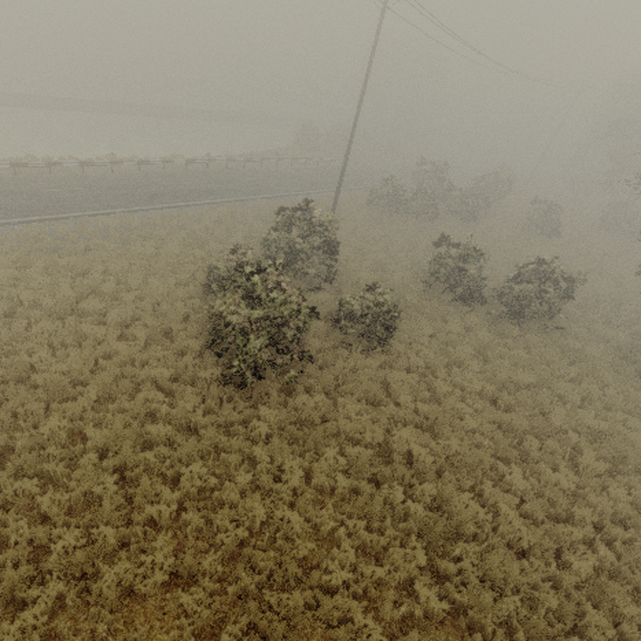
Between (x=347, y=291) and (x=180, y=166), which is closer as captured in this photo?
(x=347, y=291)

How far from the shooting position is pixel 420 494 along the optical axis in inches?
411

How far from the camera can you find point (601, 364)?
17.6 meters

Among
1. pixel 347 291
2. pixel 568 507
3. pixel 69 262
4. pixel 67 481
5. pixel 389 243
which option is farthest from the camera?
pixel 389 243

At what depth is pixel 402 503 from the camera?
10109 millimetres

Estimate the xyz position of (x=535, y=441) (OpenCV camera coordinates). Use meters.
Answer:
(5.70, 3.23, 12.41)

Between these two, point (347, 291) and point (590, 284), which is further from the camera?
point (590, 284)

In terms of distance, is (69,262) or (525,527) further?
(69,262)

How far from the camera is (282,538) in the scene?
859cm

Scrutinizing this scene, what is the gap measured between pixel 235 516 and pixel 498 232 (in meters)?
31.1

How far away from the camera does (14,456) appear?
8.55 metres

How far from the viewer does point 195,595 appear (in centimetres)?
693

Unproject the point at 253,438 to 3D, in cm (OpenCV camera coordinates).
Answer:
(-171, 292, 1076)

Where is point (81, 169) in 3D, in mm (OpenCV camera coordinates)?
(-16094, -10166, 28047)

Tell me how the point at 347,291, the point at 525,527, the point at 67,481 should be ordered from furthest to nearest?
the point at 347,291
the point at 525,527
the point at 67,481

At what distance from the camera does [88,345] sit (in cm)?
1208

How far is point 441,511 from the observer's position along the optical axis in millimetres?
9864

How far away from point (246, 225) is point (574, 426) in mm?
17134

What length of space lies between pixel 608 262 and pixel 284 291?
28751 mm
